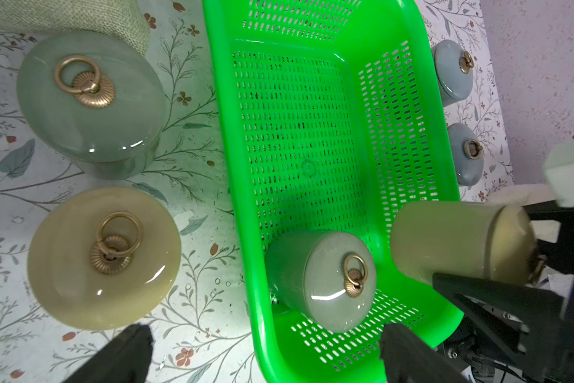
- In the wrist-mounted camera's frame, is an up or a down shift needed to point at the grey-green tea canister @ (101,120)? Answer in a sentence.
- Shift up.
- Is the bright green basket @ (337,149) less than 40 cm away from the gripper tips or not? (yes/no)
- yes
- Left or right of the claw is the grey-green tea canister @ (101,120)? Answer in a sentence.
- Pretty sure it's left.
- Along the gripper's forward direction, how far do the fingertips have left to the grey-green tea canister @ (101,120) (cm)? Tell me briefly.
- Around 9.1 cm to go.
